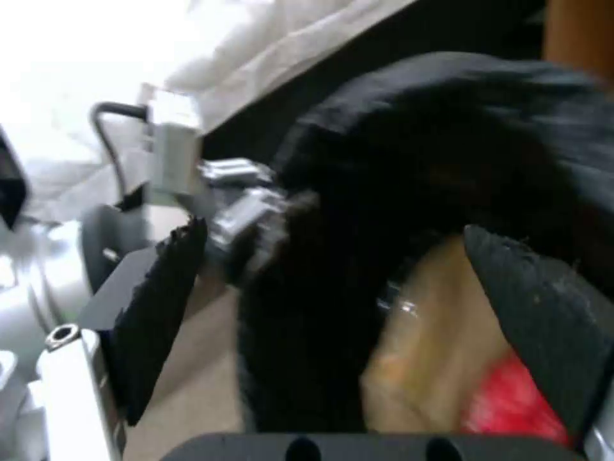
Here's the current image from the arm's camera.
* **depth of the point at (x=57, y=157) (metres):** 0.415
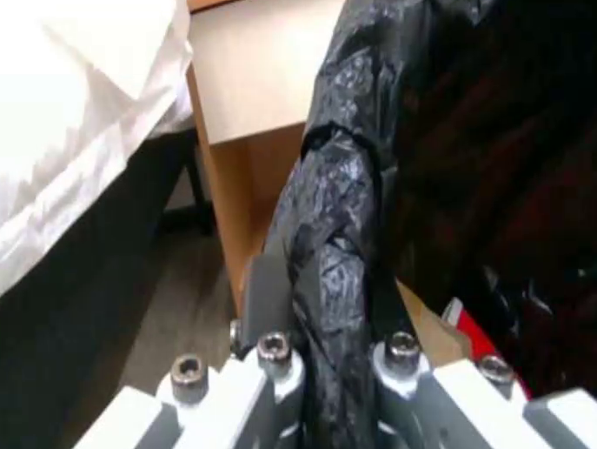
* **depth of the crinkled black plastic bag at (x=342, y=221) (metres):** 0.104
